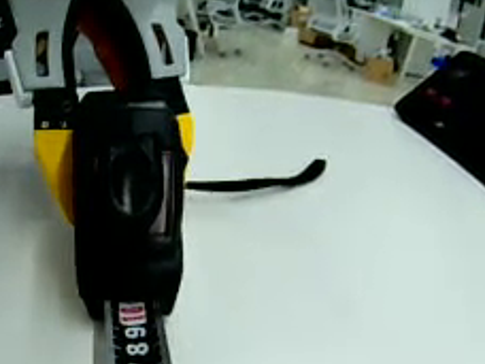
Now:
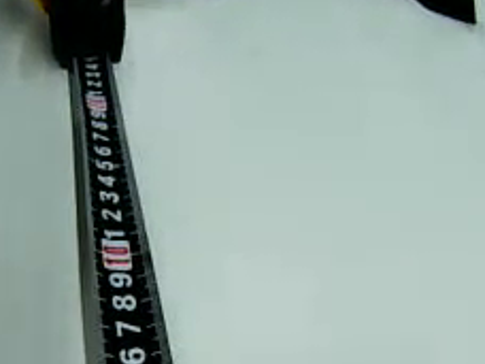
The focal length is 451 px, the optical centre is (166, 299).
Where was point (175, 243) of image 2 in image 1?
out of view
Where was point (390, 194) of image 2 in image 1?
out of view
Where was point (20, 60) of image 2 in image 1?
[34, 289]
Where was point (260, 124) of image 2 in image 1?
out of view
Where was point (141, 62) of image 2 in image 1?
[197, 318]
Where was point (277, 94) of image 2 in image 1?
out of view
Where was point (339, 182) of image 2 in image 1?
out of view
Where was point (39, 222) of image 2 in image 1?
out of view
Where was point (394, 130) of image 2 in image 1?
out of view
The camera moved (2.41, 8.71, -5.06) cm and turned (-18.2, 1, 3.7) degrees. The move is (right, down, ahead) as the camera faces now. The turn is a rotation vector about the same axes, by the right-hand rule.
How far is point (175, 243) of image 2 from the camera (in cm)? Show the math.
Match in image 1: out of view, so can't triangulate
Depth by eye ≈ 17.9 cm
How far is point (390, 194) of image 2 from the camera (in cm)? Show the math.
Match in image 1: out of view, so can't triangulate
Depth by eye ≈ 19.9 cm
